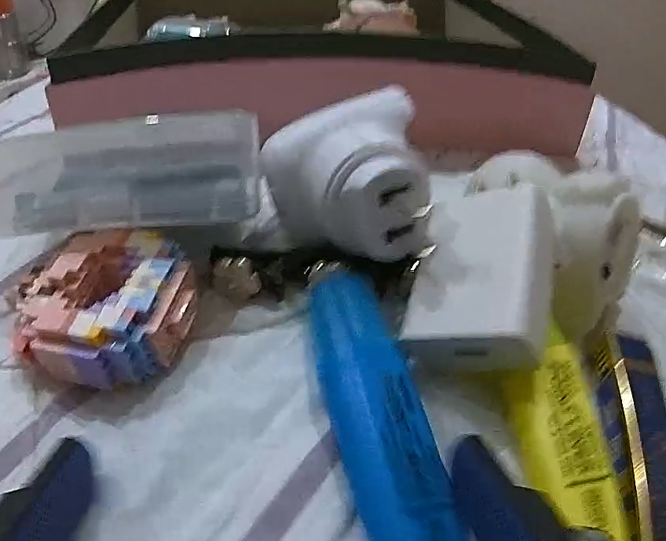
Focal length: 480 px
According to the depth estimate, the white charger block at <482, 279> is 12.7 cm from the camera.
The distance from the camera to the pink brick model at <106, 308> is 11.9 cm.
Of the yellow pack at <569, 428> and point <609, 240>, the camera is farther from point <609, 240>.
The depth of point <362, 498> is 10.2 cm.
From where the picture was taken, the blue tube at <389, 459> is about 10.2 cm away.
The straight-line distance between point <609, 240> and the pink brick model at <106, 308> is 15.2 cm.
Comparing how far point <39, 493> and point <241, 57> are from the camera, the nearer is point <39, 493>.
